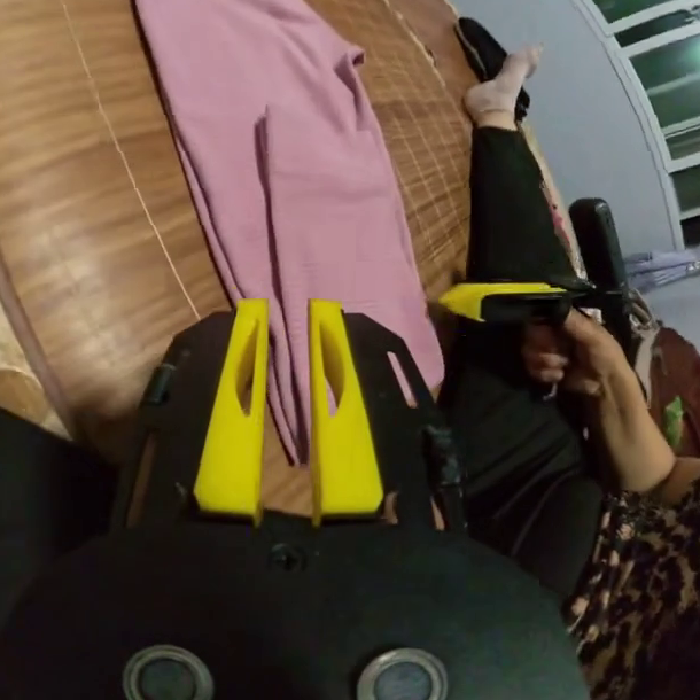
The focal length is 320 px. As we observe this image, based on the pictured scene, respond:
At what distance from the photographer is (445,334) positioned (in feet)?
1.741

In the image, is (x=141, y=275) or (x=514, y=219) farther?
(x=514, y=219)

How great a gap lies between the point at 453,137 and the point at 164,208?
69.8cm

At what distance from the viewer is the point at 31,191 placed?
0.492 feet

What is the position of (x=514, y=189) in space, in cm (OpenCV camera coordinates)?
(38.5, -34.0, 63.5)

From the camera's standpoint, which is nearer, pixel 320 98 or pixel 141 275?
pixel 141 275

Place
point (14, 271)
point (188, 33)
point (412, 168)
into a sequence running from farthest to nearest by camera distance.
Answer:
point (412, 168) → point (188, 33) → point (14, 271)

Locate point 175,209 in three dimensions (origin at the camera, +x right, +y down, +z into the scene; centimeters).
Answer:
(-15.2, -12.4, 24.1)

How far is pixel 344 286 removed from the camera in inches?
13.99

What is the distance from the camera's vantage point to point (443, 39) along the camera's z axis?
777 mm

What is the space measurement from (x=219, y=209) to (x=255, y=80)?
0.180m

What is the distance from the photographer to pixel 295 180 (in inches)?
12.20

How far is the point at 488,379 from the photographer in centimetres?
51.4

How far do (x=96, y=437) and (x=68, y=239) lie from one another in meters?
0.159

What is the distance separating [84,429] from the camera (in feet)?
0.615

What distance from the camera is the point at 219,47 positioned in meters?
0.246

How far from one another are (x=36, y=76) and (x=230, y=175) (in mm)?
230

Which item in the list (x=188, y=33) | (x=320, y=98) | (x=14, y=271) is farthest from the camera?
(x=320, y=98)

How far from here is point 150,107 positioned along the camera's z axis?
0.217m

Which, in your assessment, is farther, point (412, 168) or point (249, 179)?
point (412, 168)

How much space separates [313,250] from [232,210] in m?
0.095

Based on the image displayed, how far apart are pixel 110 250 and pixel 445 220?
54.3cm

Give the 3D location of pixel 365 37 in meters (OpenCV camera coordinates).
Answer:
(0.067, -0.622, 0.469)
